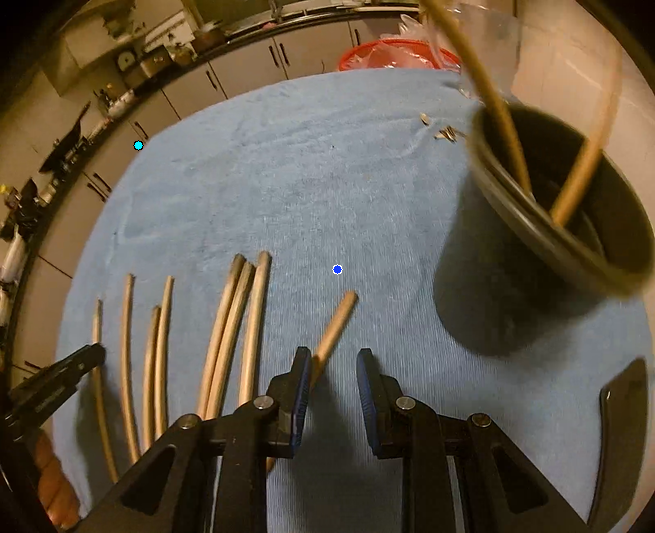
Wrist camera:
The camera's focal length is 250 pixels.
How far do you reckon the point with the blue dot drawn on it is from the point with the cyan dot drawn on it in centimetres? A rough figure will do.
roughly 138 centimetres
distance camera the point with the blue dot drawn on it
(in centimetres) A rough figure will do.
15 centimetres from the camera.
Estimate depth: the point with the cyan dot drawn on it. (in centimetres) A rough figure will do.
Looks like 83 centimetres.
